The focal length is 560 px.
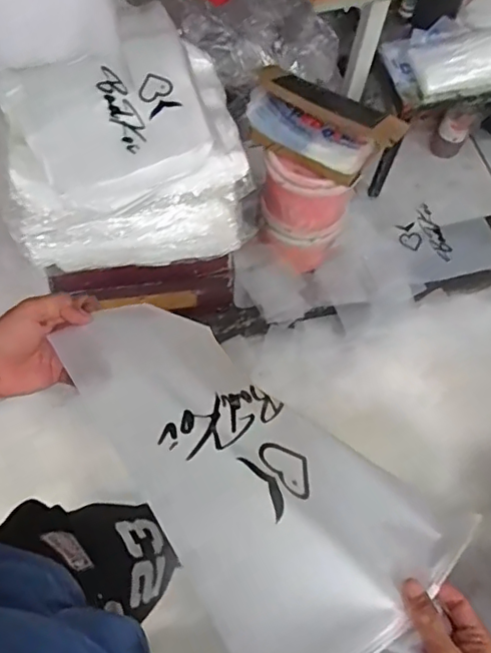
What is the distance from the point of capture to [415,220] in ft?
4.974

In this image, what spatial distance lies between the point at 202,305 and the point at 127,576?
72.3 cm

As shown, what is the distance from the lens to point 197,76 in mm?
1077

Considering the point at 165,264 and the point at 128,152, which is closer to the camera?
the point at 128,152

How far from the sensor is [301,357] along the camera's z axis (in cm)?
143.8

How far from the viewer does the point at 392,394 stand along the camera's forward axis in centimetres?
139.6

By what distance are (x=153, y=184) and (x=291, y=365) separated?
25.38 inches

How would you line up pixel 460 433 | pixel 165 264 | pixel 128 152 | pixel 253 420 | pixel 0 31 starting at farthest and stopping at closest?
pixel 460 433 → pixel 165 264 → pixel 128 152 → pixel 0 31 → pixel 253 420

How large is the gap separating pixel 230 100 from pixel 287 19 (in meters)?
0.389

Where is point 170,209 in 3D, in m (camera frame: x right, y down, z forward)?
(-0.144, -0.224, 1.054)

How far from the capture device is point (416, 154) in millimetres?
1582

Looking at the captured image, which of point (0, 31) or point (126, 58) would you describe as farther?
point (126, 58)

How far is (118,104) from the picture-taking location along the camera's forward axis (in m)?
0.956

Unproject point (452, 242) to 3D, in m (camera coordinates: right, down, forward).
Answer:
(0.545, -0.224, 1.509)

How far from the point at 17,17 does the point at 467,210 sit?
48.07 inches

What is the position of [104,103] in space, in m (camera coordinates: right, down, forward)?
(-0.251, -0.397, 0.962)

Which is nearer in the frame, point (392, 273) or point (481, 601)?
point (481, 601)

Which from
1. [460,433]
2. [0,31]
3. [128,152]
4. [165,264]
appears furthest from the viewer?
[460,433]

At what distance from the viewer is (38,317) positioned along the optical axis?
1.673ft

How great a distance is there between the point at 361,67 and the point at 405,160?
403 millimetres

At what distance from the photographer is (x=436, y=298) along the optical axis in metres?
1.495

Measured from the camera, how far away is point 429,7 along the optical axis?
4.111ft

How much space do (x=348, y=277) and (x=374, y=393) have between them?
0.296 meters
